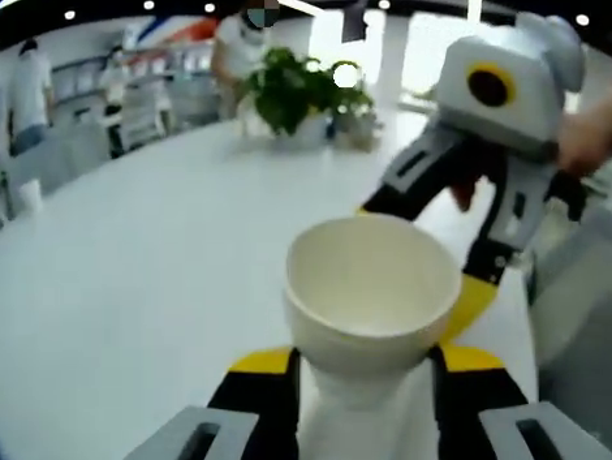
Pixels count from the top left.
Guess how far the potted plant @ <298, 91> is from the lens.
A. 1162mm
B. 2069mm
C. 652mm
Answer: C
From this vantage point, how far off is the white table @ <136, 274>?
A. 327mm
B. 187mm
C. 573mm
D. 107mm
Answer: A
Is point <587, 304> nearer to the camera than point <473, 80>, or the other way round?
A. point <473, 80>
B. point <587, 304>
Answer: A
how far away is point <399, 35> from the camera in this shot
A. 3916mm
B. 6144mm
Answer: A
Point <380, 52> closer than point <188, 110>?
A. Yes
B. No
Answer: B
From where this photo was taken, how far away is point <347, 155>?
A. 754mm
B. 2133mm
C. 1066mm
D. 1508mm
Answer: A
